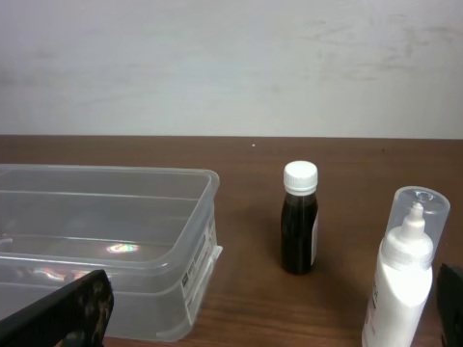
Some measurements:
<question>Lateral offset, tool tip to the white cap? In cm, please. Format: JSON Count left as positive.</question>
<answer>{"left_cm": -3.3}</answer>
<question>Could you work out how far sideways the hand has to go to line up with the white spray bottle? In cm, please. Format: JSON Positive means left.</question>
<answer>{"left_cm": -8.3}</answer>
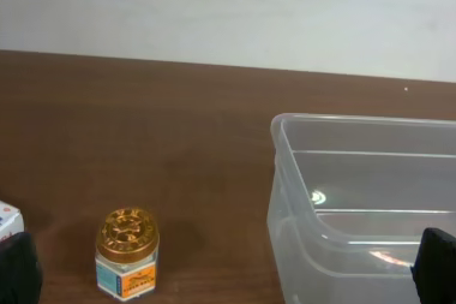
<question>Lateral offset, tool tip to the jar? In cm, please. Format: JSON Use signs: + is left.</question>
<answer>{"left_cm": 6.4}</answer>
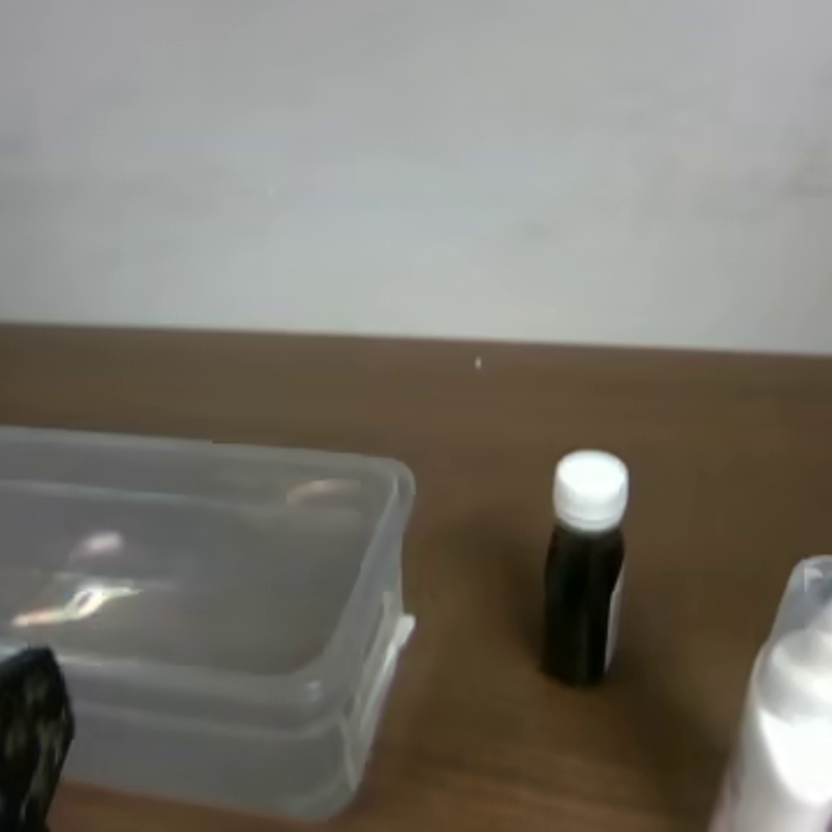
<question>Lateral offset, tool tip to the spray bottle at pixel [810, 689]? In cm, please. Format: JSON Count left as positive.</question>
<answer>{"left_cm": -10.7}</answer>
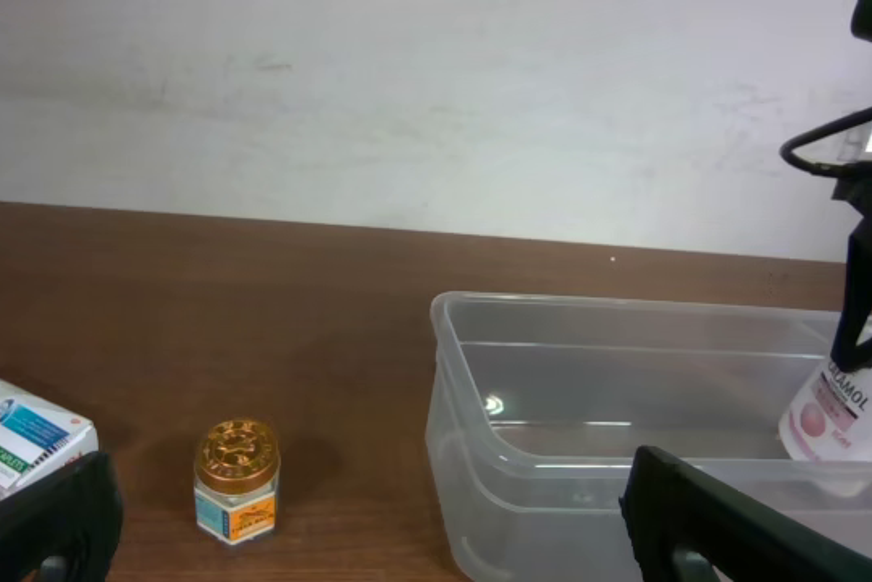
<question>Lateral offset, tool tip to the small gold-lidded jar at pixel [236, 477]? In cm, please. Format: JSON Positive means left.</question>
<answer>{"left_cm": 6.4}</answer>
